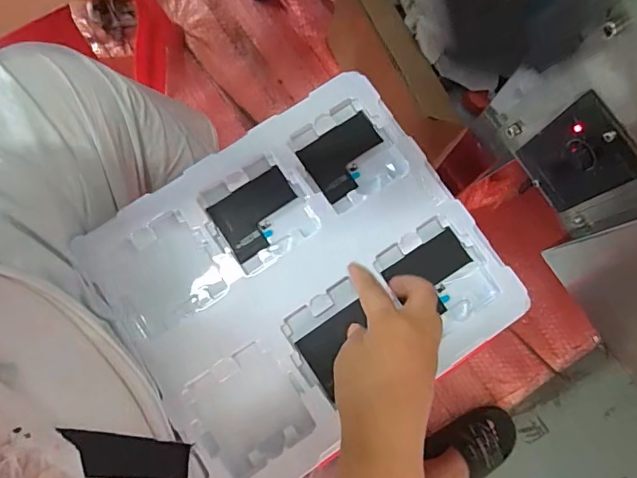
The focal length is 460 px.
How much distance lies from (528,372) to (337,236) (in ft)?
2.223

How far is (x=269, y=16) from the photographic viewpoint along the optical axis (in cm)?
103.4

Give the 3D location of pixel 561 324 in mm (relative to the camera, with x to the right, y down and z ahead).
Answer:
(471, 166, 902)

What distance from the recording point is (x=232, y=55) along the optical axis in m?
1.018

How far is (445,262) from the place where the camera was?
1.398ft

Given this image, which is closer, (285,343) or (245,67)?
(285,343)

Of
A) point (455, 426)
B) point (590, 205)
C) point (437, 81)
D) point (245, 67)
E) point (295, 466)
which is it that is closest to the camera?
point (295, 466)

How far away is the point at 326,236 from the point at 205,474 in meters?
0.225

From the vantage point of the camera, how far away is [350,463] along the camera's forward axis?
262 millimetres

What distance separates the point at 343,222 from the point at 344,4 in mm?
662

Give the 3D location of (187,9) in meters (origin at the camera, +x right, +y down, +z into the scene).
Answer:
(-0.295, -0.514, 1.036)

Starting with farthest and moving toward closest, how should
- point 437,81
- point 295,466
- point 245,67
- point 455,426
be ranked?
1. point 245,67
2. point 455,426
3. point 437,81
4. point 295,466

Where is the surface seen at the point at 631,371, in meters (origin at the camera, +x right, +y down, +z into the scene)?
(0.622, 0.264, 0.922)

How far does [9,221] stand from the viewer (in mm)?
369

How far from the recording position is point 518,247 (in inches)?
35.30

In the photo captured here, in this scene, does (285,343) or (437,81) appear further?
(437,81)

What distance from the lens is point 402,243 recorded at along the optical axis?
423 millimetres

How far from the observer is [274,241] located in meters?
0.429

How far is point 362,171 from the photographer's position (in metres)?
0.440

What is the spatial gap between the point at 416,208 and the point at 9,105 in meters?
0.379

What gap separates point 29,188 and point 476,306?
0.403 meters

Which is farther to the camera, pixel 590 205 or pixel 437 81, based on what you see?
pixel 437 81

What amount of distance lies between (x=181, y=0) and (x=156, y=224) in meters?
0.815
